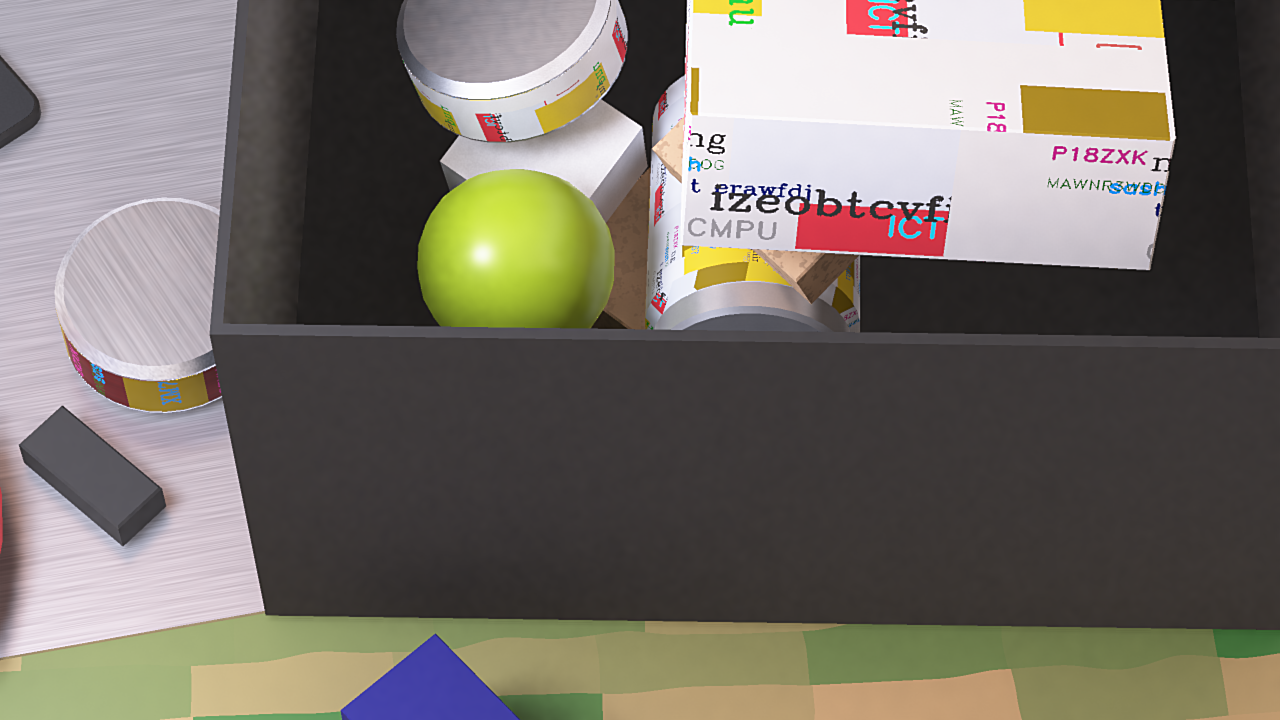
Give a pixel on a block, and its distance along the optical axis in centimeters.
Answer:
(92,475), 149.5 centimeters

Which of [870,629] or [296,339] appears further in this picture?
[870,629]

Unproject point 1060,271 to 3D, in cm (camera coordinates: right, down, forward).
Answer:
(17.2, -3.6, 155.7)

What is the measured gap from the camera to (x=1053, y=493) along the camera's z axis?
1.384 metres

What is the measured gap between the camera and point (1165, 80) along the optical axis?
1323mm

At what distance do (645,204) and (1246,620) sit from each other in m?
0.291

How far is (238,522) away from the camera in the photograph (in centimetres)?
150.4

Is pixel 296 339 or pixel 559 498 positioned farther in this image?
pixel 559 498

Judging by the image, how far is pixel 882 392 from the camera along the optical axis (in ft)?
4.332

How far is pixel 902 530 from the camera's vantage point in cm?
141.2

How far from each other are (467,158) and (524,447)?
0.515 ft

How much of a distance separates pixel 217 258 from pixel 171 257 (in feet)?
0.723

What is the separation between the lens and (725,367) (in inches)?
51.45

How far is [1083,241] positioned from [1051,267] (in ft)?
0.734

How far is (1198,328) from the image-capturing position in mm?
1544

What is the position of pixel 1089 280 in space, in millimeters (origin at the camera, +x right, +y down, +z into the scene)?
(184, -33, 1555)

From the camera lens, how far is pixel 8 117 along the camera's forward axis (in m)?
1.589
